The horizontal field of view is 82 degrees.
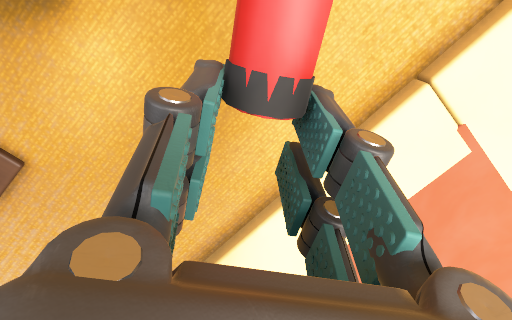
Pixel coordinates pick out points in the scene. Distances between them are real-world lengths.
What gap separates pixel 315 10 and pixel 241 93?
37mm

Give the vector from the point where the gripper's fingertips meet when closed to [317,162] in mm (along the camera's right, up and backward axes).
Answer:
(22, -9, 25)

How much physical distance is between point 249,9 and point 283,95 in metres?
0.030

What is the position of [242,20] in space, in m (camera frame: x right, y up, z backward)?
(-0.005, 0.048, -0.101)

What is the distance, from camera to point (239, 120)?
0.246 m

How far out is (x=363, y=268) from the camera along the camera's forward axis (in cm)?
7.2

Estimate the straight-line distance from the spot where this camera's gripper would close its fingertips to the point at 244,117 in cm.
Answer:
12.0

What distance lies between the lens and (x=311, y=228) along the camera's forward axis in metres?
0.109

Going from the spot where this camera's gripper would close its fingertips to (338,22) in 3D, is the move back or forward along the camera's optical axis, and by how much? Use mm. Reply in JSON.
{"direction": "forward", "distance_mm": 90}

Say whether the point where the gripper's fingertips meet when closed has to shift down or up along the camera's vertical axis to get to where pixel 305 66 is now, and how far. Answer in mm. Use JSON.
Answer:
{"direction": "up", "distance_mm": 25}

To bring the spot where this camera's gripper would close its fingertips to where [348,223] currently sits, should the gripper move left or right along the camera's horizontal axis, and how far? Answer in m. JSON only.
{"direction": "right", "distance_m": 0.027}

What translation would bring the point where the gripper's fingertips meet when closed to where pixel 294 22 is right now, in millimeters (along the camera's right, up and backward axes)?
(13, 36, 33)

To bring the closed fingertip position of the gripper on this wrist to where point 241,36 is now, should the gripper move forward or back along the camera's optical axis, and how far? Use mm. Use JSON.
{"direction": "back", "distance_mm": 26}

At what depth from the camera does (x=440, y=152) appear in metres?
0.252

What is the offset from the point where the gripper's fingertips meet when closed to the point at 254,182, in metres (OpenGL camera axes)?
(-0.001, -0.029, -0.145)

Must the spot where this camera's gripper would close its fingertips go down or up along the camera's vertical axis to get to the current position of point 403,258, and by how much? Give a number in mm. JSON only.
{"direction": "down", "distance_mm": 28}

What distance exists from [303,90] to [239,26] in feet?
0.105

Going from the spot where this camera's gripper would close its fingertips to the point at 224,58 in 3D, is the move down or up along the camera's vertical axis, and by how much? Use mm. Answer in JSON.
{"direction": "up", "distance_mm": 68}

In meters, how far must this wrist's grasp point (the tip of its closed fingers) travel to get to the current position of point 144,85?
0.138

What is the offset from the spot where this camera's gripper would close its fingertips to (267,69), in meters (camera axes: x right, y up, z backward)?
(0.005, 0.023, 0.027)
